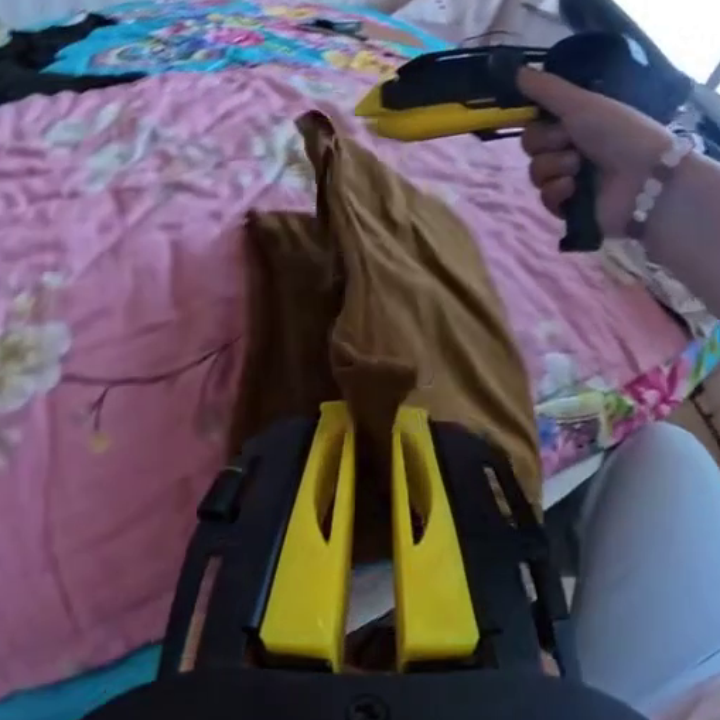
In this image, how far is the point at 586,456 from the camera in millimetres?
425

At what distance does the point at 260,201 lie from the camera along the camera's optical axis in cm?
45.5

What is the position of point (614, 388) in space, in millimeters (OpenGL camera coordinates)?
(314, -29, -428)

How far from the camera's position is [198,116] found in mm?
545

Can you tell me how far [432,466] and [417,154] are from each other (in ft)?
2.135

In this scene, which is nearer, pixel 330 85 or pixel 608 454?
pixel 608 454

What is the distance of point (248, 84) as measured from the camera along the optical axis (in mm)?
649

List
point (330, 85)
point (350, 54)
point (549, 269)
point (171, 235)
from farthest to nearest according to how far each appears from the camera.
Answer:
point (350, 54), point (330, 85), point (549, 269), point (171, 235)

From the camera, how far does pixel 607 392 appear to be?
422 millimetres

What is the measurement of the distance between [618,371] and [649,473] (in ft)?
0.442

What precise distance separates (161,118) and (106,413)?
1.636 feet

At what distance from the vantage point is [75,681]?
16.5 cm

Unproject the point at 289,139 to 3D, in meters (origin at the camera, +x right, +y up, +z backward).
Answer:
(-0.110, 0.338, -0.557)

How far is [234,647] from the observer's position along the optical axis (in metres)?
0.054

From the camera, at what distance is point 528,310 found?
1.434 ft

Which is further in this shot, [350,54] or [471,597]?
[350,54]

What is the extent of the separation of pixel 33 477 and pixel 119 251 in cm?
23.3

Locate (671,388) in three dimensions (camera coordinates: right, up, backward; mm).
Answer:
(484, -33, -501)

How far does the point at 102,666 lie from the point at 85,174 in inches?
20.89

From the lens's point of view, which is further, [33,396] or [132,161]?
[132,161]

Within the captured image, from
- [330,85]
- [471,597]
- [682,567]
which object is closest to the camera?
[471,597]

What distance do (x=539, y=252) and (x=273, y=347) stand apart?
0.406 meters

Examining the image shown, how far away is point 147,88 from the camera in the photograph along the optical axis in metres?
0.573
